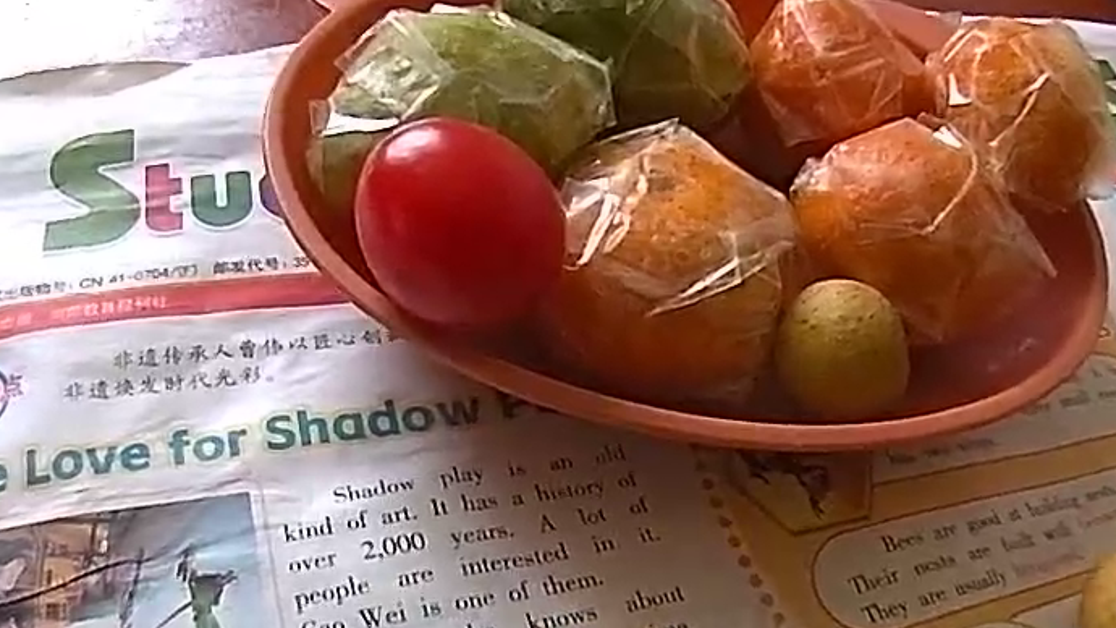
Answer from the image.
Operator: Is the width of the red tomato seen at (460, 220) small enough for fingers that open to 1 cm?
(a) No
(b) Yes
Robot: (a)
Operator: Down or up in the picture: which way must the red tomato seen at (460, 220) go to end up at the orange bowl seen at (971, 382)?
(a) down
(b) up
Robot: (a)
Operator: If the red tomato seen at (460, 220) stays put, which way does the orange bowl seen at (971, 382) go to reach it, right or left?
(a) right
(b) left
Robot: (b)
